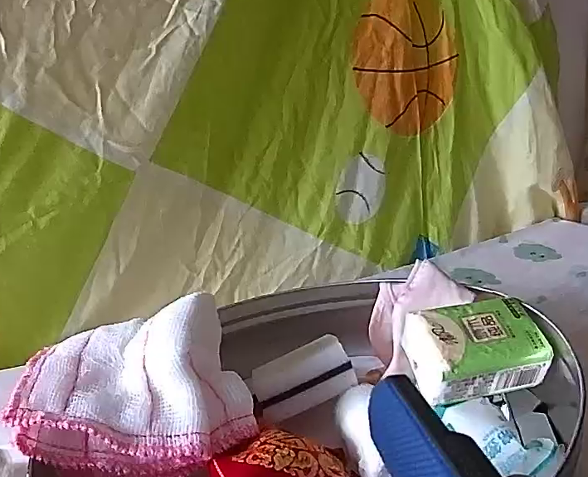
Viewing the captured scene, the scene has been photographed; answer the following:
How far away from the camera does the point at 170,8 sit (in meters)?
0.419

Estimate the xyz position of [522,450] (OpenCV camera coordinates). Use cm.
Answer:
(10.1, 8.6, 18.7)

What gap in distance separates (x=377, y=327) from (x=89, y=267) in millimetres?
278

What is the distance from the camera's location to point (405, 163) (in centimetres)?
53.5

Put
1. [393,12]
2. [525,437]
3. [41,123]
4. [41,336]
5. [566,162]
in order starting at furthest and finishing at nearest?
[566,162]
[393,12]
[41,336]
[41,123]
[525,437]

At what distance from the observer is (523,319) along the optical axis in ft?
0.822

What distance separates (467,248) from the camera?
569mm

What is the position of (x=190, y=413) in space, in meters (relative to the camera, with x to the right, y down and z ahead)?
(-0.046, 0.083, 0.226)

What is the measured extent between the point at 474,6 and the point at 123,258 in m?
0.474

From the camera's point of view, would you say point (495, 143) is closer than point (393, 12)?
No

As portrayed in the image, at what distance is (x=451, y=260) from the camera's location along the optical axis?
0.546 meters

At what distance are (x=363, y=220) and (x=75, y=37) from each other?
335 mm

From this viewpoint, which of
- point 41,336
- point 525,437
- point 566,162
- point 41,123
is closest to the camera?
point 525,437

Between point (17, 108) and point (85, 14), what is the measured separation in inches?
4.10

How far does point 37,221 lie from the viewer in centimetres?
41.7

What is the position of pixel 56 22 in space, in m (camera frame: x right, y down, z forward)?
(-0.200, -0.193, 0.384)

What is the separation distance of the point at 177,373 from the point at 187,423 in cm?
2.6

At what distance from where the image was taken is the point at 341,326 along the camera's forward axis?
0.363 metres

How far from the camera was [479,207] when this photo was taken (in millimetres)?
575

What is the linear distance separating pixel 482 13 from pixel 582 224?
0.289 m

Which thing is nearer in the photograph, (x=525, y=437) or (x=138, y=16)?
(x=525, y=437)

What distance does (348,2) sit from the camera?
0.490m
